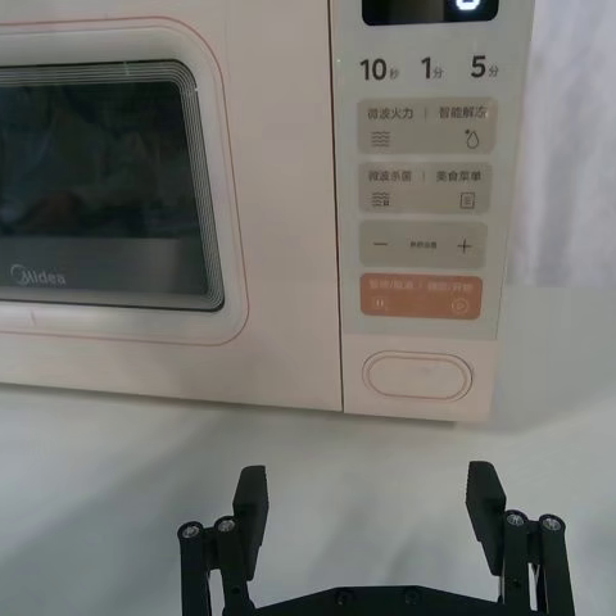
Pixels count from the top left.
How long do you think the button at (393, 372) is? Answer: 5.6 cm
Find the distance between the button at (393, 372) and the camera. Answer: 26.9 cm
